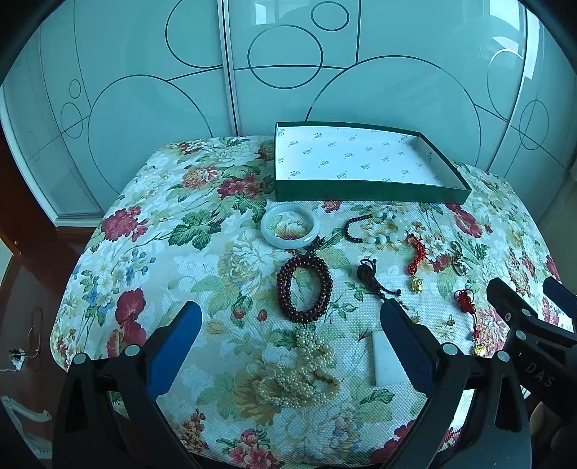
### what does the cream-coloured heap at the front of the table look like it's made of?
It looks like strung pearls or pearl-like beads.

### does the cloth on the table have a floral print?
yes, it does

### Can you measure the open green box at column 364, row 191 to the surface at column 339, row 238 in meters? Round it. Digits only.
0.08

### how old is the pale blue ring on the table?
Can't tell its age from a photo.

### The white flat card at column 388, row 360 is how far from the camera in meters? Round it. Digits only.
0.16

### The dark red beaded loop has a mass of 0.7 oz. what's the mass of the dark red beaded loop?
0.7 oz

